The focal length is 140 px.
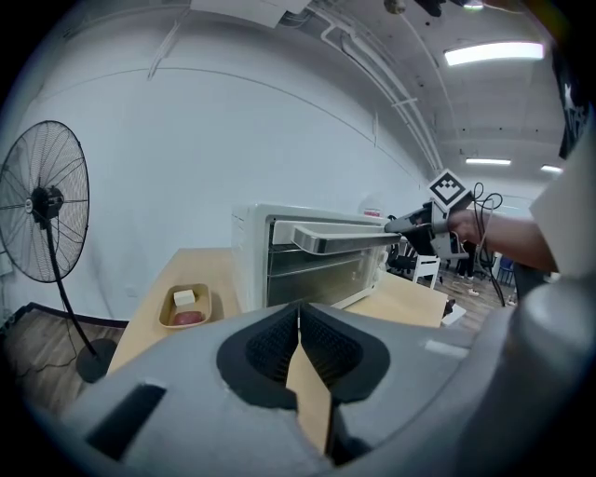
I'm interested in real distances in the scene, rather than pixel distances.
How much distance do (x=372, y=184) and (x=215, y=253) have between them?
6.622 feet

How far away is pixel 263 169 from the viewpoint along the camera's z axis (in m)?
1.016

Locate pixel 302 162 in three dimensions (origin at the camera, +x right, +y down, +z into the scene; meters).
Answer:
(0.033, -0.664, 1.178)

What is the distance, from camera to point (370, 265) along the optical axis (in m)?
0.394

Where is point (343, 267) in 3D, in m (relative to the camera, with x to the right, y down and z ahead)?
(0.118, 0.083, 0.356)

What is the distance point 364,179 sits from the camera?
5.452 feet

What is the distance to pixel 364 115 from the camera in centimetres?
152.2

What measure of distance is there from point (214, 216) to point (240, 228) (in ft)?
2.707

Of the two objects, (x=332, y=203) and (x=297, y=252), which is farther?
(x=332, y=203)

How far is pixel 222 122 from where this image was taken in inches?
30.72

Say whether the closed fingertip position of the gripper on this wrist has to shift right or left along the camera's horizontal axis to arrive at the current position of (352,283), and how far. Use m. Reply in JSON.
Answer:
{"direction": "right", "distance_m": 0.150}

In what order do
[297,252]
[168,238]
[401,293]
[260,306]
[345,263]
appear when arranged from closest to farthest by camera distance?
[260,306] < [297,252] < [345,263] < [401,293] < [168,238]

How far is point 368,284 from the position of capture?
15.90 inches

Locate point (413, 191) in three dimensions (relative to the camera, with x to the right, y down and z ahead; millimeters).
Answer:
(2682, -1046, 2649)

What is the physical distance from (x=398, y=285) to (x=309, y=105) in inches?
65.19

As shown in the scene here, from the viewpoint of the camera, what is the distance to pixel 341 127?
134.2cm

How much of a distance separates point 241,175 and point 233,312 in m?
0.931

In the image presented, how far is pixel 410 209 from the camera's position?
8.619 ft

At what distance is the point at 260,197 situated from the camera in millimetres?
1052

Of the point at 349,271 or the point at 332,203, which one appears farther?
the point at 332,203

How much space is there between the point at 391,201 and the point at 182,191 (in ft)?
9.008

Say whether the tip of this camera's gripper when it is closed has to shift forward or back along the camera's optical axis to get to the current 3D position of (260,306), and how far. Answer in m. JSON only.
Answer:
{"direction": "forward", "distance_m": 0.111}

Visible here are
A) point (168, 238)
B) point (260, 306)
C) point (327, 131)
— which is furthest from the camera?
point (327, 131)

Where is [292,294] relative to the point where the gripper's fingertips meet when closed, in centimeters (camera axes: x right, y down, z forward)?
(-2.0, 6.7, 16.7)

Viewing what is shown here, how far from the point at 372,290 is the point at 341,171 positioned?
137.2 cm

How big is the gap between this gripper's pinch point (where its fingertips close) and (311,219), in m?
0.145

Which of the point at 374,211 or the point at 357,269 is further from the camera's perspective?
the point at 374,211
